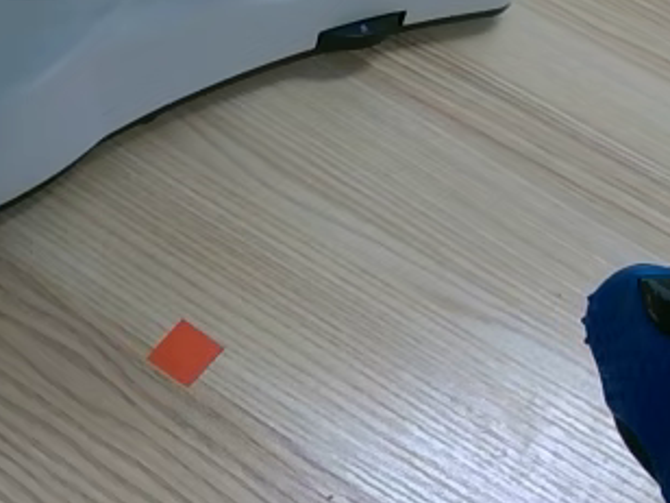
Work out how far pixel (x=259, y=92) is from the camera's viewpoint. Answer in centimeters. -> The depth is 36.8 centimeters.
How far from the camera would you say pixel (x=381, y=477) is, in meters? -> Looks like 0.290 meters.
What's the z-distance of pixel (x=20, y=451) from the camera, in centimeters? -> Somewhere near 27.5 centimeters.
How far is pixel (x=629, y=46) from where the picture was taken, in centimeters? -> Roughly 41.9 centimeters from the viewpoint.
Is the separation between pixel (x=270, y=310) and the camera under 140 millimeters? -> no
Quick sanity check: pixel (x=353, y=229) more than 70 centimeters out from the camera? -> no
